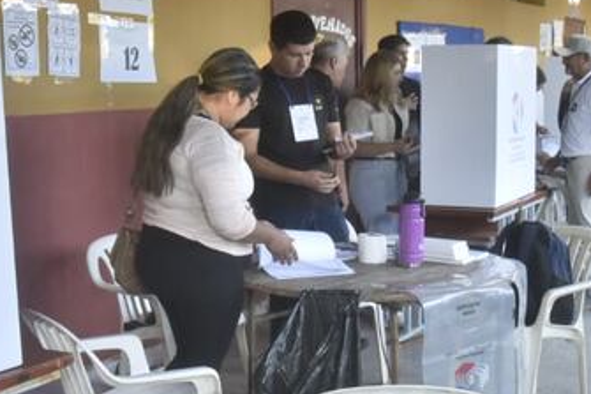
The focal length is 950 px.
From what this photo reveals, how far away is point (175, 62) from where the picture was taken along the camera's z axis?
4.79 metres

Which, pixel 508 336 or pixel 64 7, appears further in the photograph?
pixel 64 7

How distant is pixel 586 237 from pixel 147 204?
1997mm

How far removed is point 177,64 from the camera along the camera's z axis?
480cm

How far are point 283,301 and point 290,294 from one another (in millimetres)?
1336

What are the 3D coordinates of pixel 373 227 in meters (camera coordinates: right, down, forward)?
(0.42, 0.16, 5.15)

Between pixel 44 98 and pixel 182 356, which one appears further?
pixel 44 98

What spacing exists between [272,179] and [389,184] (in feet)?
4.83

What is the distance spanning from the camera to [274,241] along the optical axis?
2925 millimetres

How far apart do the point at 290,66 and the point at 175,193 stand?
116 cm

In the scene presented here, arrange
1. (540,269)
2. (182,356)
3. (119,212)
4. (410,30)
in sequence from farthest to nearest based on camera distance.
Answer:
(410,30)
(119,212)
(540,269)
(182,356)

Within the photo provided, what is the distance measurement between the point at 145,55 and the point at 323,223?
52.2 inches

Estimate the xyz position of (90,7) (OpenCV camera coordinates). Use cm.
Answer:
(-91, -85, 427)

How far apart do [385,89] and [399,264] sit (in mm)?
2051

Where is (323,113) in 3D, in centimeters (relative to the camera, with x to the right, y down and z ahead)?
(12, -35, 403)

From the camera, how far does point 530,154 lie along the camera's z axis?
438 centimetres

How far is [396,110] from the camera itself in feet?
17.3

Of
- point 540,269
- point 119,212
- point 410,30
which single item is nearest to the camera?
point 540,269

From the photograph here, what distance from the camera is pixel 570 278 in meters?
3.69

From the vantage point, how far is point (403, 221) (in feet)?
10.6

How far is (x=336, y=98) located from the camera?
4.28 meters

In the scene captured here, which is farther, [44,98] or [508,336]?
[44,98]

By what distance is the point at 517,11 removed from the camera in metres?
8.89
